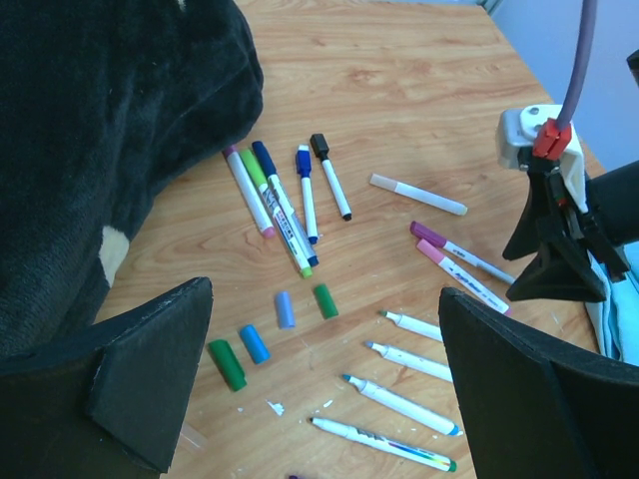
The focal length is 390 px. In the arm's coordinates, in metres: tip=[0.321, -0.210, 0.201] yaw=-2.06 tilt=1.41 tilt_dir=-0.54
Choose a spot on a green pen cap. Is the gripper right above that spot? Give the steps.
Green pen cap: at (252, 165)
Going straight down, the gripper lands at: (248, 381)
Error right in the image ≈ -0.024 m
Error up in the image ≈ 0.199 m
Image right, in the arm's axes = (cos(yaw), sin(yaw)) = (cos(-2.06), sin(-2.06)) = (-0.470, -0.883)
Image up, in the arm's axes = (-sin(yaw), cos(yaw)) = (0.883, -0.470)
Move = error right * image right + error up * image up = -0.024 * (-0.470, -0.883) + 0.199 * (0.883, -0.470) = (0.187, -0.072) m
Target = tip + move = (0.321, -0.210) + (0.187, -0.072) = (0.508, -0.282) m
Length of the move = sqrt(0.187^2 + (-0.072)^2) = 0.200 m
Lined up (within 0.02 m)? 0.200 >= 0.02, so no
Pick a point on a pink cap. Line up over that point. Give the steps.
Pink cap: at (424, 246)
Going straight down, the gripper lands at: (248, 381)
Error right in the image ≈ 0.164 m
Error up in the image ≈ 0.149 m
Image right, in the arm's axes = (cos(yaw), sin(yaw)) = (cos(-2.06), sin(-2.06)) = (-0.470, -0.883)
Image up, in the arm's axes = (-sin(yaw), cos(yaw)) = (0.883, -0.470)
Move = error right * image right + error up * image up = 0.164 * (-0.470, -0.883) + 0.149 * (0.883, -0.470) = (0.054, -0.215) m
Target = tip + move = (0.321, -0.210) + (0.054, -0.215) = (0.375, -0.425) m
Length of the move = sqrt(0.054^2 + (-0.215)^2) = 0.222 m
Lined up before the move (within 0.02 m)? 0.222 >= 0.02, so no
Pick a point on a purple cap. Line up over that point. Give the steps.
Purple cap: at (417, 229)
Going straight down, the gripper lands at: (248, 381)
Error right in the image ≈ 0.157 m
Error up in the image ≈ 0.167 m
Image right, in the arm's axes = (cos(yaw), sin(yaw)) = (cos(-2.06), sin(-2.06)) = (-0.470, -0.883)
Image up, in the arm's axes = (-sin(yaw), cos(yaw)) = (0.883, -0.470)
Move = error right * image right + error up * image up = 0.157 * (-0.470, -0.883) + 0.167 * (0.883, -0.470) = (0.074, -0.217) m
Target = tip + move = (0.321, -0.210) + (0.074, -0.217) = (0.395, -0.427) m
Length of the move = sqrt(0.074^2 + (-0.217)^2) = 0.229 m
Lined up before the move (within 0.02 m)? 0.229 >= 0.02, so no
